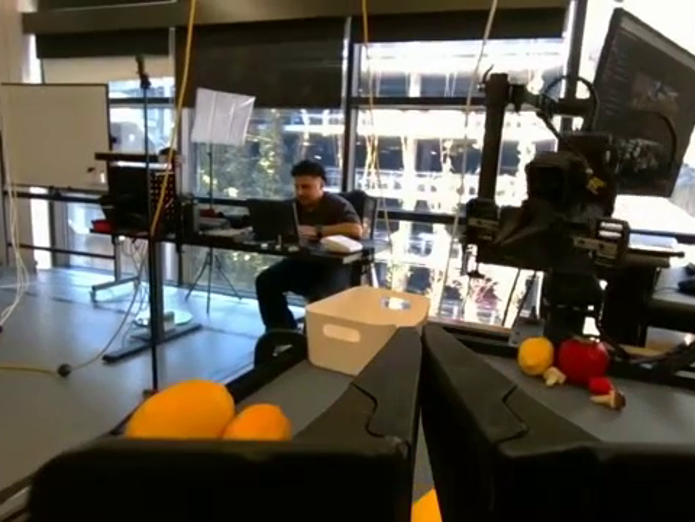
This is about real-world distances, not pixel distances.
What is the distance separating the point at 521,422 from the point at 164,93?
163.34 inches

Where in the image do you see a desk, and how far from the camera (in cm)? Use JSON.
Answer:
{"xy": [322, 254], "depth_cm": 224.9}

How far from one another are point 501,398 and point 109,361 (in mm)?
3072

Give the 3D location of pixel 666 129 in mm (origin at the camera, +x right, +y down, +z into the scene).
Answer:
(862, -355, 1206)

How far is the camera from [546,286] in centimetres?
69.3

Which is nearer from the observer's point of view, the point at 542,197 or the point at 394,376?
the point at 394,376

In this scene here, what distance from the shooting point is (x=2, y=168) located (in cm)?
408.4

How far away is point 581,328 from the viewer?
0.682 meters

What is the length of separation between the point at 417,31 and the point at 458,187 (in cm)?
115.4

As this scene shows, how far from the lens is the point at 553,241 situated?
468 millimetres

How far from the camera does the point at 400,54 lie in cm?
340.3

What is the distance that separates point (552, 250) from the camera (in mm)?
471

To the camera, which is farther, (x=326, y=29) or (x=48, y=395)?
(x=326, y=29)

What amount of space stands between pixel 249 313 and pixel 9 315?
5.451 ft

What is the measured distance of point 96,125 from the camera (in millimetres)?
3685

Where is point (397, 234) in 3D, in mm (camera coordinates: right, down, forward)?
(383, -202, 3543)

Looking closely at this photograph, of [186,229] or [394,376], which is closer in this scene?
[394,376]

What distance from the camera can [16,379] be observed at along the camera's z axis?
8.251 feet
